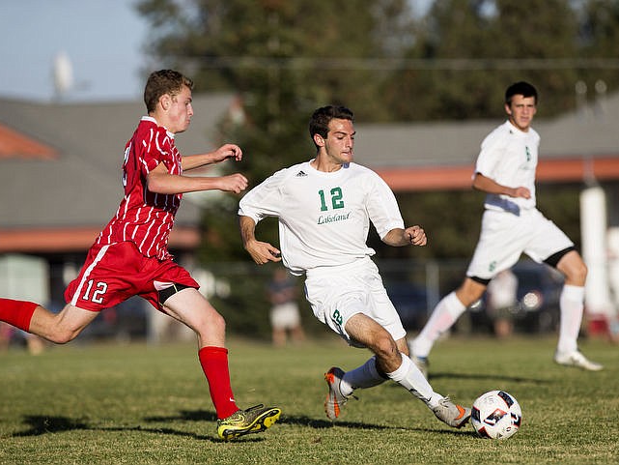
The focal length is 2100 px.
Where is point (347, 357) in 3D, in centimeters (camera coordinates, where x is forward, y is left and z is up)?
(3688, -66, -219)

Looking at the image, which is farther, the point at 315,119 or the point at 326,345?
the point at 326,345

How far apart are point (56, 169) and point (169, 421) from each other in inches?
2156

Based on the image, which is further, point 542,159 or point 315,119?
point 542,159

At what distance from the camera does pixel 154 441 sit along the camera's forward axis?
49.2 ft

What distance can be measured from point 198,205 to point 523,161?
144 feet

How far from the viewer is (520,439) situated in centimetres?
1391

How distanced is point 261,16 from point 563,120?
1278 cm

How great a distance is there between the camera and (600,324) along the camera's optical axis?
50.1 metres

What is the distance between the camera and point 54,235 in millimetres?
63092

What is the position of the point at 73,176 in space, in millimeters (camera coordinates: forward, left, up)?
(69998, 7862, 1869)

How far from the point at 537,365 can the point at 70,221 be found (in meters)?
38.9

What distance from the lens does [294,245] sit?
1534cm

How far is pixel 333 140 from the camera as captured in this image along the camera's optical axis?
14977 millimetres

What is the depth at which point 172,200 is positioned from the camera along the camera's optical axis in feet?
47.9

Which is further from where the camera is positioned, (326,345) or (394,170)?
(394,170)

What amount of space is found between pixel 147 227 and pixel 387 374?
193 cm

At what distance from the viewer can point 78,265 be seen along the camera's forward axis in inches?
2419

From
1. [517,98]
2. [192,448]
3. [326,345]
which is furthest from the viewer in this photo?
[326,345]

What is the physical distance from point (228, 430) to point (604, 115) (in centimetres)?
4856

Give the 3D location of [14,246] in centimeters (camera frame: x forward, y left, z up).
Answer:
(6294, 884, -41)

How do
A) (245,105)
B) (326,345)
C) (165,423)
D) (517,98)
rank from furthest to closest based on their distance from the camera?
(245,105), (326,345), (517,98), (165,423)

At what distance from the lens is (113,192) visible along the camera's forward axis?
6787 cm
